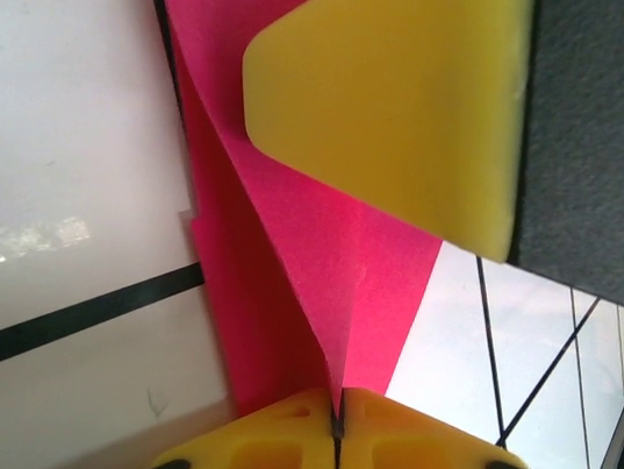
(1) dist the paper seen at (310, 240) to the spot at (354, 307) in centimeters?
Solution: 2.7 cm
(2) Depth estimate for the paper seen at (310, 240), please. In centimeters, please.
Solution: 8.8 cm
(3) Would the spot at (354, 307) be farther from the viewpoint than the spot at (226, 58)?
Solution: Yes
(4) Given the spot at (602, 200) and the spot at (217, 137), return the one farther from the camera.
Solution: The spot at (217, 137)
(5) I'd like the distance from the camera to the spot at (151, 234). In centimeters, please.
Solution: 7.6 cm
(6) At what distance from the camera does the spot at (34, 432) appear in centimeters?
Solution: 6.3 cm
